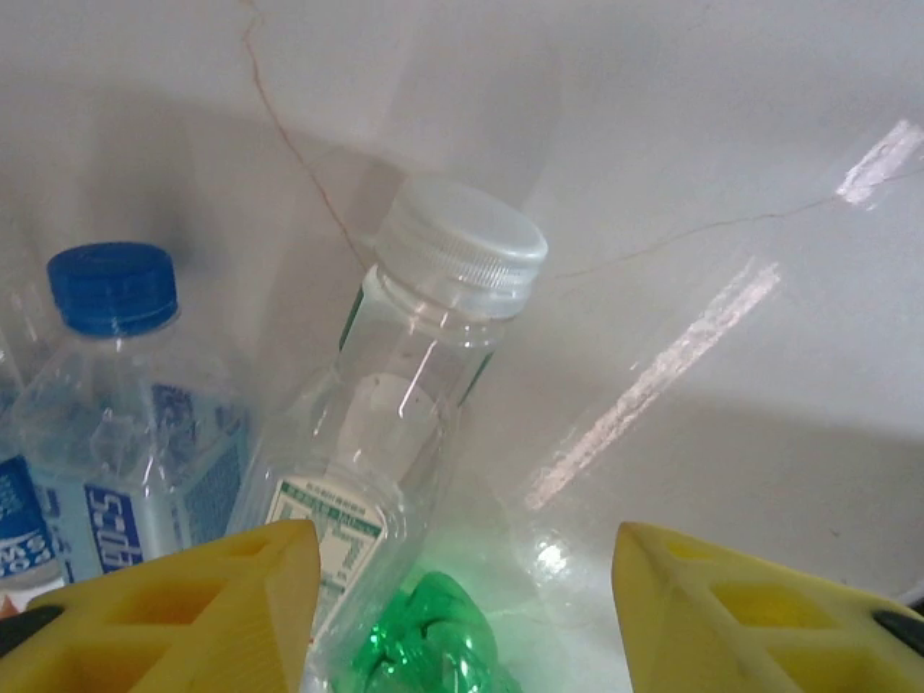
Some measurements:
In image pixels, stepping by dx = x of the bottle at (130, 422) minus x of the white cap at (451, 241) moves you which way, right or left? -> Left.
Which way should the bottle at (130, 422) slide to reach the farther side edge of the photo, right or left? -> Right.
